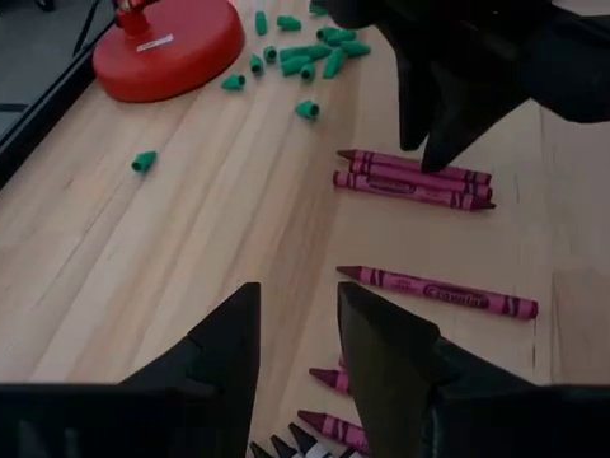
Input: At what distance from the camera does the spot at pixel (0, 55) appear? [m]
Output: roughly 2.485 metres
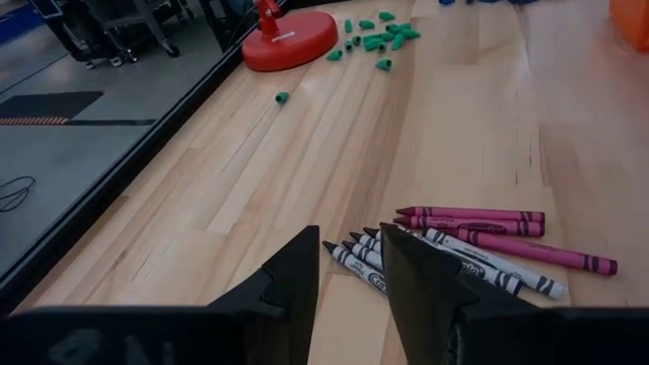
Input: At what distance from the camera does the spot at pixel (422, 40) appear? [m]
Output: roughly 0.421 metres
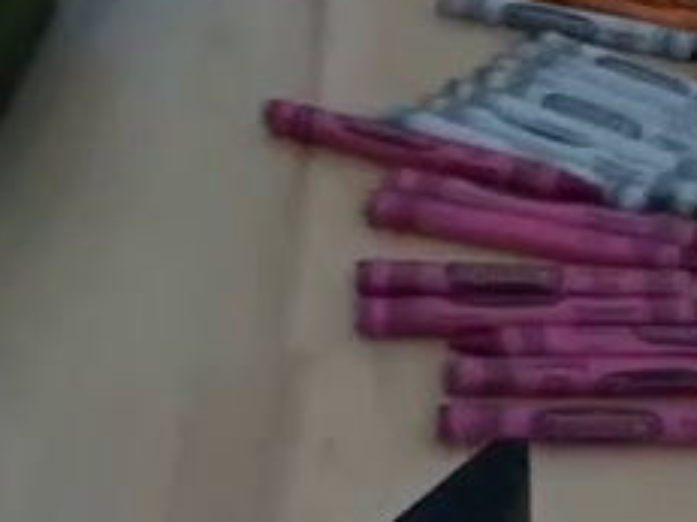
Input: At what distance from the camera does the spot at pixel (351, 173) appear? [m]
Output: roughly 0.260 metres
